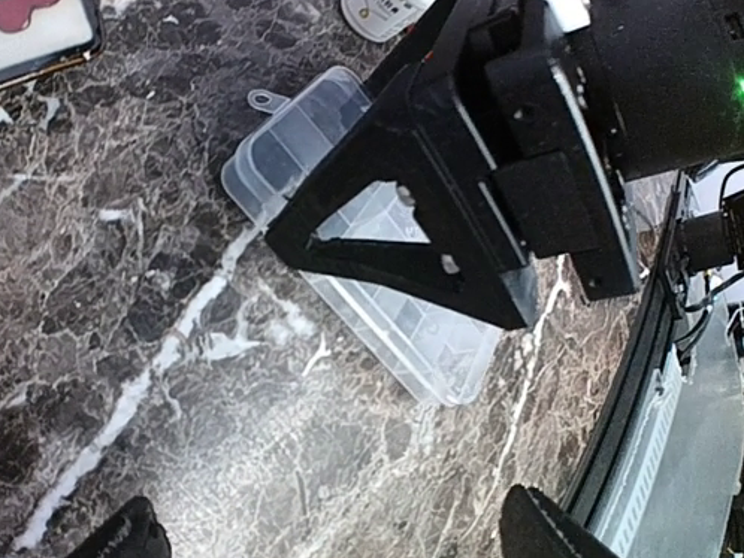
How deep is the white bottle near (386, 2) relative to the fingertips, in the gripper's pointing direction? Around 17.9 centimetres forward.
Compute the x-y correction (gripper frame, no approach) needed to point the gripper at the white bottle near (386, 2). The alignment correction needed for the white bottle near (386, 2) in the tool frame is 2.4 centimetres right and 10.4 centimetres up.
